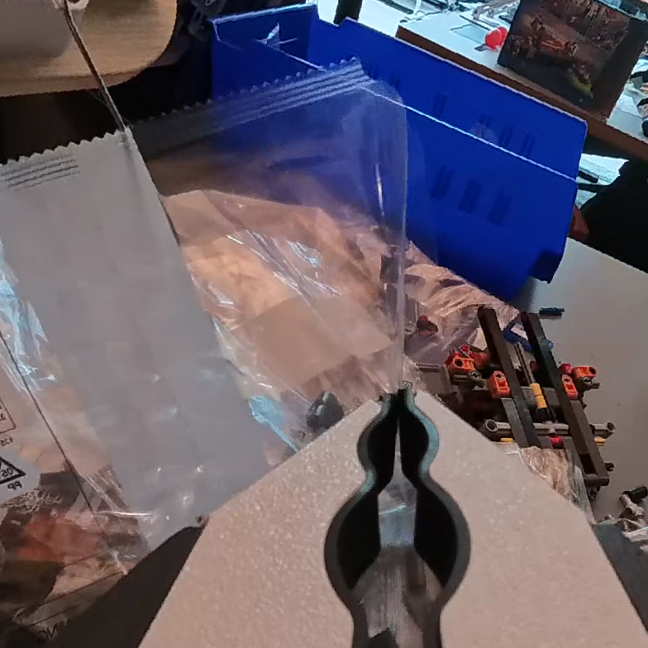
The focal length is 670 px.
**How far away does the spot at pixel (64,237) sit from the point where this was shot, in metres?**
Around 0.148 metres.

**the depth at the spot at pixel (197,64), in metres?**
0.579 metres, roughly.

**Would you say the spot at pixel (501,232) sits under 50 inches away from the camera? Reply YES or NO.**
YES

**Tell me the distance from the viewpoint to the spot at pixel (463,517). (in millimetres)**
Estimated at 91 millimetres.

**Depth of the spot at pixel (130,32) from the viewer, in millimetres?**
The spot at pixel (130,32) sits about 228 millimetres away.

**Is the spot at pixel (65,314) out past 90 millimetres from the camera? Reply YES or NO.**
YES

